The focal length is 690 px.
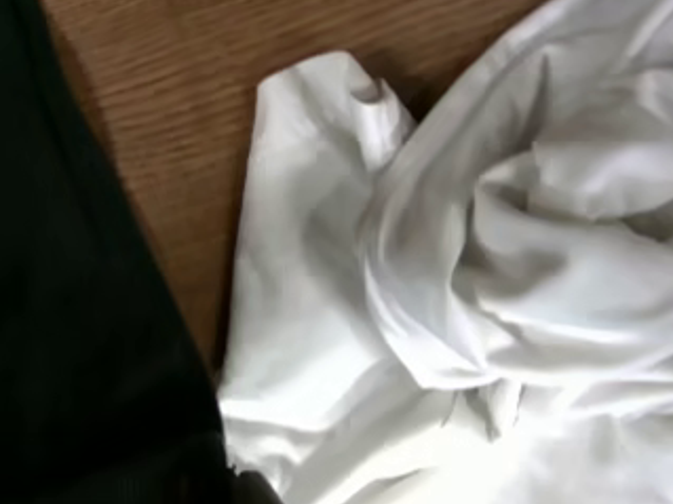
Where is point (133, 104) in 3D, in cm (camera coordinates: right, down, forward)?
(-6.7, -4.9, 21.9)

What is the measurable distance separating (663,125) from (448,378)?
3.80 inches

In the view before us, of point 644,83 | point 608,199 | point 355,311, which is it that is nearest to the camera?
point 608,199

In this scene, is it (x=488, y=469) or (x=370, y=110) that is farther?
(x=488, y=469)

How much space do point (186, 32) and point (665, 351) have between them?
0.168m

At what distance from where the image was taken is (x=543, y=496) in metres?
0.256

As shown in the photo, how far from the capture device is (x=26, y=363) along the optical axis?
0.221 m

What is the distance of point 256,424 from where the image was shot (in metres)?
0.249

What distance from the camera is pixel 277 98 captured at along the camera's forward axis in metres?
0.221

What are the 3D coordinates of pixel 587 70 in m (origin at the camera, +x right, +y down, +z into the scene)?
(0.075, -0.056, 0.227)

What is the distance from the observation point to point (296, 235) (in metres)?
0.233

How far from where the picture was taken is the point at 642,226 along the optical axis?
20.7 cm

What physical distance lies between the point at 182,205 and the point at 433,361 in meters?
0.097

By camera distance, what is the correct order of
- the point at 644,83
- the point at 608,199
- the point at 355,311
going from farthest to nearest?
the point at 355,311 > the point at 644,83 > the point at 608,199

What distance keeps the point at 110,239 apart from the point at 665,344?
0.549 ft

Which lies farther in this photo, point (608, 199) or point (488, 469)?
point (488, 469)

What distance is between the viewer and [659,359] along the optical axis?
20.5 cm

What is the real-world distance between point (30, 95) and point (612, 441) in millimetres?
222

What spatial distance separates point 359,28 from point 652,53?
87 mm

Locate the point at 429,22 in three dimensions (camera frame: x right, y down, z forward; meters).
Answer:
(0.028, -0.074, 0.228)

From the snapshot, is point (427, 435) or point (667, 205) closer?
point (667, 205)

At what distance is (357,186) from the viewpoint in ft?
0.746

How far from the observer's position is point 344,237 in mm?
234
